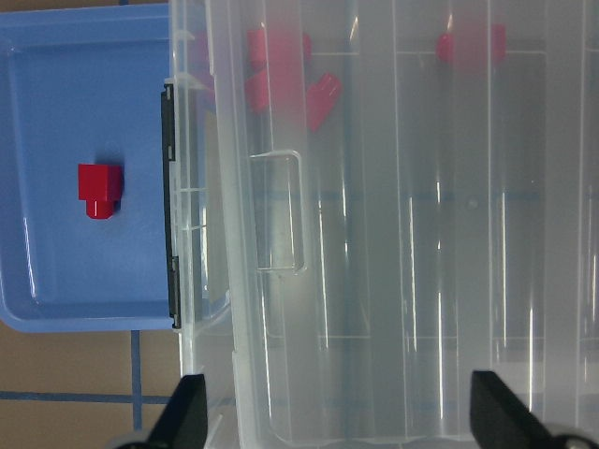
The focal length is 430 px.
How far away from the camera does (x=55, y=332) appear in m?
0.495

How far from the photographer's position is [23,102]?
47.0cm

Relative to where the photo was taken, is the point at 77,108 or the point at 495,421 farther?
the point at 77,108

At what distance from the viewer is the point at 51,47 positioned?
46.1cm

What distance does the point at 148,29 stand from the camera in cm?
44.2

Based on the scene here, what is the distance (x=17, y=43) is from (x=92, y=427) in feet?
1.427

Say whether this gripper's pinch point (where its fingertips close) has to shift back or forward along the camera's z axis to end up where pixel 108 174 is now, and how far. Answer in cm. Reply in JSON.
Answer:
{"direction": "forward", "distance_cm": 28.9}

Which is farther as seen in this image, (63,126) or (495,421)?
(63,126)

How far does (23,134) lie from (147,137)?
0.138 m

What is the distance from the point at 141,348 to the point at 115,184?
0.614ft

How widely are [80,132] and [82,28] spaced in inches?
4.15

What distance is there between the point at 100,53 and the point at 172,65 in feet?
0.715

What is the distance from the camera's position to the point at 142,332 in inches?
19.36

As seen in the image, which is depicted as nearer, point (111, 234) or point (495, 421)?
point (495, 421)

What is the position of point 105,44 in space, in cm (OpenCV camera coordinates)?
(-20.8, -19.3, 45.9)

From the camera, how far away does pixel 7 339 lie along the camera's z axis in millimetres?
499

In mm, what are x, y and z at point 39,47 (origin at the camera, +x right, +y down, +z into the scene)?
(-280, -191, 461)

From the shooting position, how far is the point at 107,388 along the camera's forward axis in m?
0.502

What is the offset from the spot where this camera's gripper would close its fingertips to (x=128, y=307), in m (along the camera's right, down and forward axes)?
(-0.205, 0.033, 0.322)

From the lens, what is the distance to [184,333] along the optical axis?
30.9 cm

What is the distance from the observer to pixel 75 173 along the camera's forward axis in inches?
18.77

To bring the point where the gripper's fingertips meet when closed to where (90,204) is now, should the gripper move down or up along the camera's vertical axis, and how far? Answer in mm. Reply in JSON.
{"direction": "up", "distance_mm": 80}

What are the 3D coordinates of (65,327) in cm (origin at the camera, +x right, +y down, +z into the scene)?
(-25.6, 11.0, 46.8)

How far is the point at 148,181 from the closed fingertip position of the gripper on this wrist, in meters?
0.377

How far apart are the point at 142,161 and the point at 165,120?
0.177m
